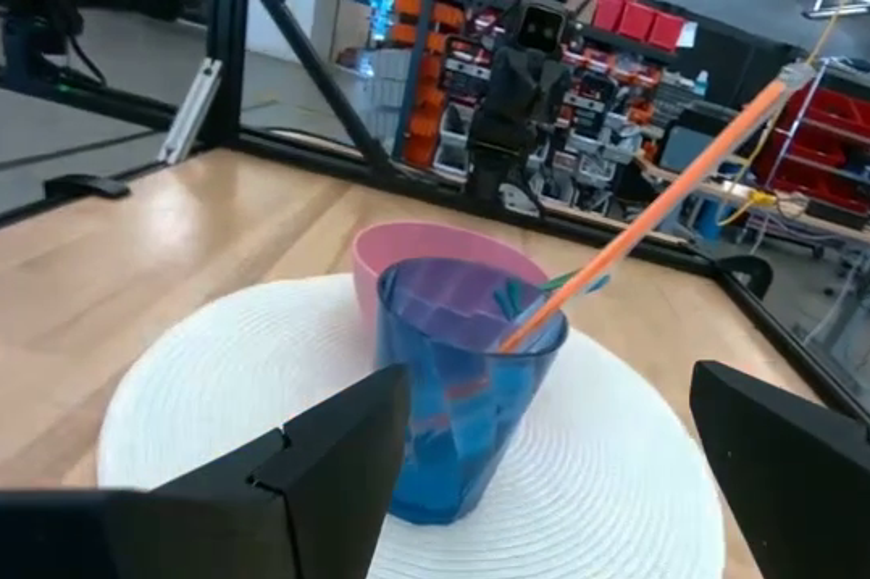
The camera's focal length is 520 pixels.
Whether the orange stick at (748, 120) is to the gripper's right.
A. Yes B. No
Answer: A.
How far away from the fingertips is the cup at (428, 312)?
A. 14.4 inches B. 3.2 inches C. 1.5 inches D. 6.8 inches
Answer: D.
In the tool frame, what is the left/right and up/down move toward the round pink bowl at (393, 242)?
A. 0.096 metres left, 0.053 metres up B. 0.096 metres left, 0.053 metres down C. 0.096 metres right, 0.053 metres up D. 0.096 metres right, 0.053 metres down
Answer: B.
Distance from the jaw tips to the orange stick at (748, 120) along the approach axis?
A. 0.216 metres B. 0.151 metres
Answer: B.
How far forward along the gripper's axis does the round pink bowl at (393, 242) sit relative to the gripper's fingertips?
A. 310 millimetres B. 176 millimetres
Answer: A.
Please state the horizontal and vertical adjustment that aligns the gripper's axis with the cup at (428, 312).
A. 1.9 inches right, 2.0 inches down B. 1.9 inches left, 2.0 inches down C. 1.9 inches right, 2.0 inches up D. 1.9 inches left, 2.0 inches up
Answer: B.
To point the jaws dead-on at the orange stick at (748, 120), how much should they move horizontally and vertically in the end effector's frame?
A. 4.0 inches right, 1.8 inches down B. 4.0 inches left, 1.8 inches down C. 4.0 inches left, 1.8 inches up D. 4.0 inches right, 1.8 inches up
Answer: D.
